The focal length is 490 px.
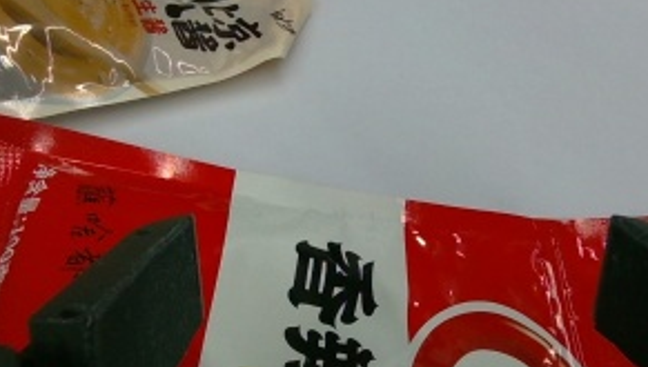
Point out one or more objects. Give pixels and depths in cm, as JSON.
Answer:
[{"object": "red pack", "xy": [350, 363], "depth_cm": 12.9}]

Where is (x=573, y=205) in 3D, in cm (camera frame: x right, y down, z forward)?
(9.7, 0.9, 18.1)

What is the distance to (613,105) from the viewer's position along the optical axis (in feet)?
0.724

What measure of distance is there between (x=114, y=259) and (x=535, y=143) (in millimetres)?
172

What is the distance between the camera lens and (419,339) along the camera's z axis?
139mm

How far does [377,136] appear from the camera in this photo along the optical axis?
0.604ft

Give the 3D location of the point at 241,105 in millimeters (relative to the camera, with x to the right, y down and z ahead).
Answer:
(-30, -28, 181)

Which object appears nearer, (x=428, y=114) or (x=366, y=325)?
(x=366, y=325)

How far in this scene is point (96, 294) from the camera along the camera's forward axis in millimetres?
68

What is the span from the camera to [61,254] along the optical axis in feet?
0.387

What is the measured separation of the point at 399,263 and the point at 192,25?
0.118 m

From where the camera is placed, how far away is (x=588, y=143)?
203 millimetres

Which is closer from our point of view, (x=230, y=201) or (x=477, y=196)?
(x=230, y=201)

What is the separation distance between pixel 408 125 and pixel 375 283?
0.238 ft

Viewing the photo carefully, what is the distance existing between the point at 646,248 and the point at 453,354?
72 millimetres

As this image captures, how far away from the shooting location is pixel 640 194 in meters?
0.191

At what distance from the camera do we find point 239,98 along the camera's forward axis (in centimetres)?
18.3

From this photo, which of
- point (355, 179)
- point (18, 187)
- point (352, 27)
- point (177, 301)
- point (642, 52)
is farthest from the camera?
point (642, 52)
